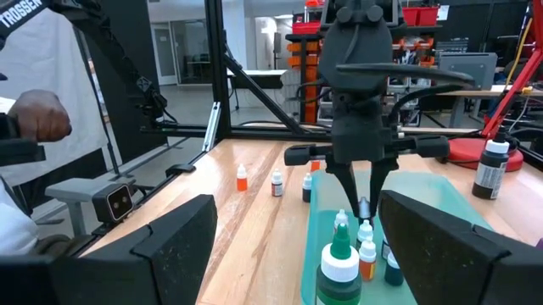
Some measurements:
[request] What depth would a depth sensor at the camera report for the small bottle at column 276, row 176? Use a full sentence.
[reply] Looking through the camera, the small bottle at column 276, row 176 is about 480 mm away.
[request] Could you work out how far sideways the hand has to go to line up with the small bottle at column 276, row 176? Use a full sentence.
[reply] Laterally, the small bottle at column 276, row 176 lies away from the gripper tips by 3 mm left.
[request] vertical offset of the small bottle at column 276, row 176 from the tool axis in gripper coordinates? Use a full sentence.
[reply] For the arm to point straight at the small bottle at column 276, row 176, its up/down shift in the end effector's frame is 150 mm down.
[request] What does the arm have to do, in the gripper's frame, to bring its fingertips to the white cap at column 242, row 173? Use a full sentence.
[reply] Using the gripper's own axes, the move from the fingertips to the white cap at column 242, row 173 is 64 mm left, 151 mm down and 356 mm forward.
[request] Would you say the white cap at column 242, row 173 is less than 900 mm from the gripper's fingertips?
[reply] Yes.
